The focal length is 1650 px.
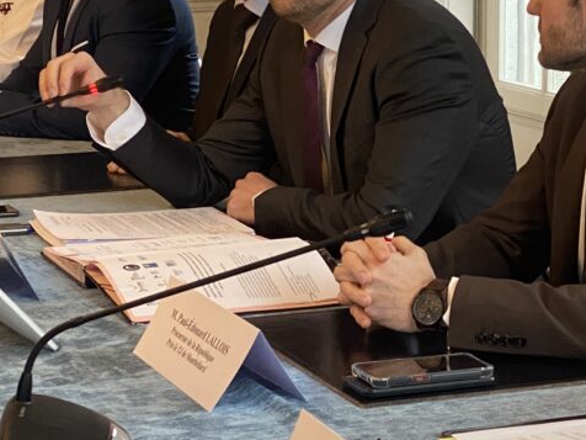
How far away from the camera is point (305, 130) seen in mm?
3225

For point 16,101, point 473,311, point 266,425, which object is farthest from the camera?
point 16,101

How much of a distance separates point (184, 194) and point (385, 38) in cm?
48

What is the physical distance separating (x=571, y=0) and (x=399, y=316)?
0.58 metres

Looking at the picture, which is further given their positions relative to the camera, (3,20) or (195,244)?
(3,20)

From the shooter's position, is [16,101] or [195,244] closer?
[195,244]

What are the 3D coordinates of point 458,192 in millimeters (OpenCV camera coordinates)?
(319, -52, 3168)

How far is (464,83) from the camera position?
3057 mm

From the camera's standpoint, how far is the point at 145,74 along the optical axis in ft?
13.7

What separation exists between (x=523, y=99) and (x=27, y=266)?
3.38m

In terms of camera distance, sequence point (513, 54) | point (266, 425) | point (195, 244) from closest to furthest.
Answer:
1. point (266, 425)
2. point (195, 244)
3. point (513, 54)

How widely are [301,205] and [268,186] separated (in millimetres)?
124

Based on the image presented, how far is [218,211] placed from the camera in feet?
9.75

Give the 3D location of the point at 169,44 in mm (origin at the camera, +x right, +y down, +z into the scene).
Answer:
(-312, -442, 4200)

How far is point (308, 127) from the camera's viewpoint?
10.6 feet

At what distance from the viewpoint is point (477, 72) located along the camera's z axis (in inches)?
122

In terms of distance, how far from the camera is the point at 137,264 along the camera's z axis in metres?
2.38

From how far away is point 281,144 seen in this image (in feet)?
10.8

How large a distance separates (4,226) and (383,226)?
1192mm

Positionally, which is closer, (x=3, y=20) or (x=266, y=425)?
(x=266, y=425)

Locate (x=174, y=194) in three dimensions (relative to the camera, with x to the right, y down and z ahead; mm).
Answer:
(-224, -49, 3137)

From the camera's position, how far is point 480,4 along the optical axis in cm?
592

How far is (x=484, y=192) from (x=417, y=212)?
10.0 inches
